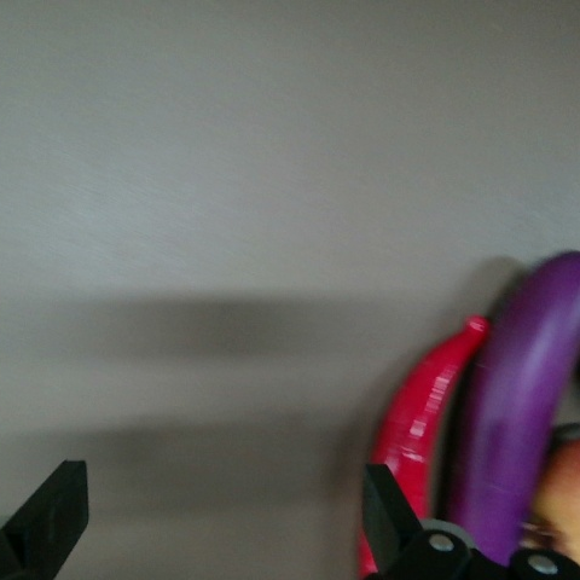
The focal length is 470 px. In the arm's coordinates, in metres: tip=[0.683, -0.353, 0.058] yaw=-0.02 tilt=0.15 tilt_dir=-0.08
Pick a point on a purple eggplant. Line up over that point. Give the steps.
Purple eggplant: pixel (527, 359)
Where the gripper would land: (215, 409)
Error right in the picture ~ 0.141 m
Error up in the picture ~ 0.026 m
Picture right, in the arm's axes = (cos(yaw), sin(yaw)) = (cos(-0.02), sin(-0.02)) = (1.000, -0.020)
Picture up, in the arm's axes = (-sin(yaw), cos(yaw)) = (0.020, 1.000)
Move = error right * picture right + error up * picture up = 0.141 * (1.000, -0.020) + 0.026 * (0.020, 1.000) = (0.142, 0.023) m
Target = tip + move = (0.683, -0.353) + (0.142, 0.023) = (0.825, -0.330) m
Length of the move = sqrt(0.142**2 + 0.023**2) = 0.144 m
Lined up to begin with (within 0.02 m)? 0.144 >= 0.02, so no
